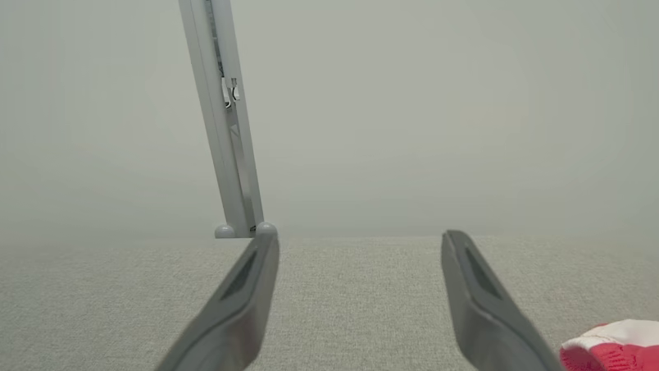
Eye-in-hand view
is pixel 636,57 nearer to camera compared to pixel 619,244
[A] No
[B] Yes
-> [A] No
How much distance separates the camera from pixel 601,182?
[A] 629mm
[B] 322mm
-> [A] 629mm
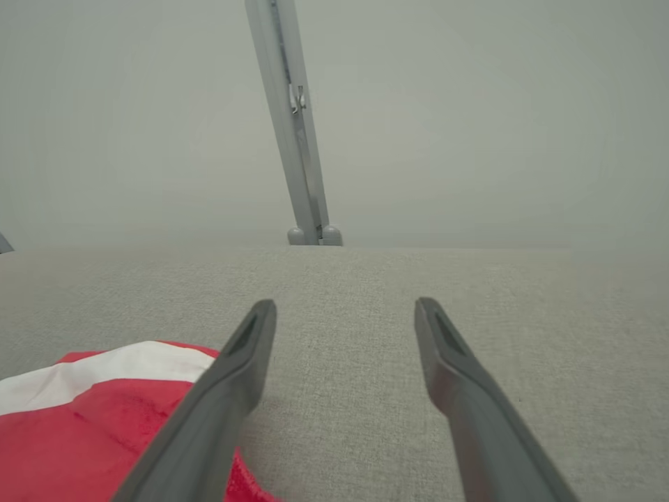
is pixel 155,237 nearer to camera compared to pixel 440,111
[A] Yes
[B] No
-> [B] No
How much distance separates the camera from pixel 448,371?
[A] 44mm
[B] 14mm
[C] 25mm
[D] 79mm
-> [D] 79mm
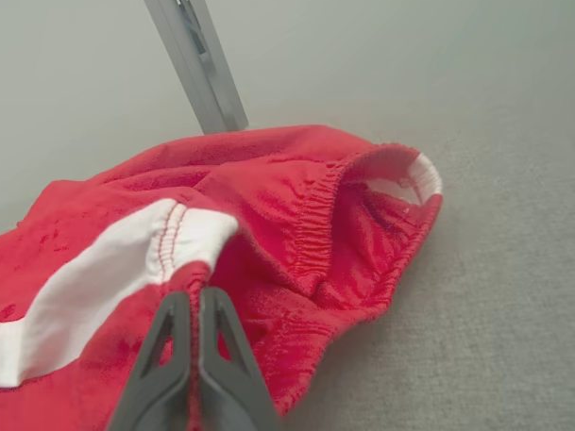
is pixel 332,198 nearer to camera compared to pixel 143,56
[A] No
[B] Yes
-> [B] Yes
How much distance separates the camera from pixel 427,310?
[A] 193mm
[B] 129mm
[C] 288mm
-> [A] 193mm
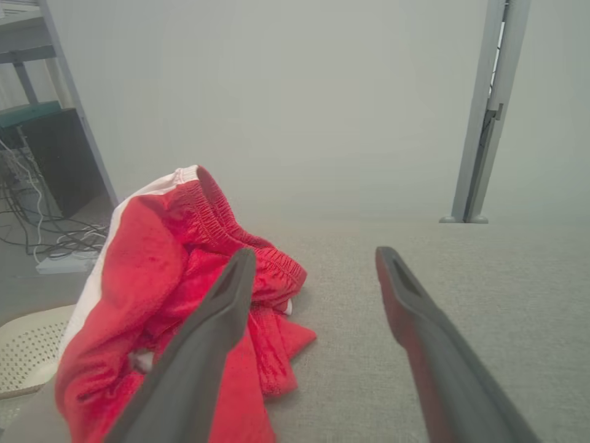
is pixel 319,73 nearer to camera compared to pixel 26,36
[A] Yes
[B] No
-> [A] Yes
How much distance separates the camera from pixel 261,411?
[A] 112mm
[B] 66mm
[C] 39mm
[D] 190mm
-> [D] 190mm
